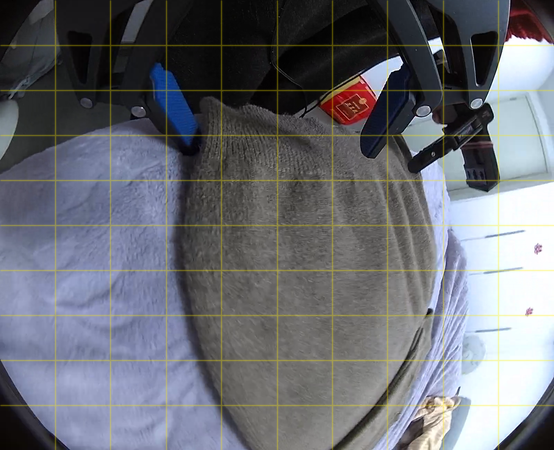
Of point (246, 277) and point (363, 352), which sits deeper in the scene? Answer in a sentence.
In this photo, of point (246, 277) and point (363, 352), the more distant one is point (363, 352).
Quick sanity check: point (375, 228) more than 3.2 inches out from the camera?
Yep.
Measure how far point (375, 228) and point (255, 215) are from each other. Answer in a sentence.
Point (255, 215) lies at a distance from point (375, 228) of about 4.2 inches.
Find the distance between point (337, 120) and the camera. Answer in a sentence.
In camera coordinates, point (337, 120) has a depth of 54.3 inches.
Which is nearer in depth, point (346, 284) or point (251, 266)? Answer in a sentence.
In the comparison between point (346, 284) and point (251, 266), the closer to the camera is point (251, 266).
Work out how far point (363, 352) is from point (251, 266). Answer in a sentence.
The segment joining point (363, 352) and point (251, 266) has a length of 4.9 inches.
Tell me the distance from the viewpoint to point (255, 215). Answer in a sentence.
The depth of point (255, 215) is 4.0 inches.
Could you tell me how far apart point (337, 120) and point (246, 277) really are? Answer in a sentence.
Point (246, 277) lies at a distance from point (337, 120) of about 59.9 inches.
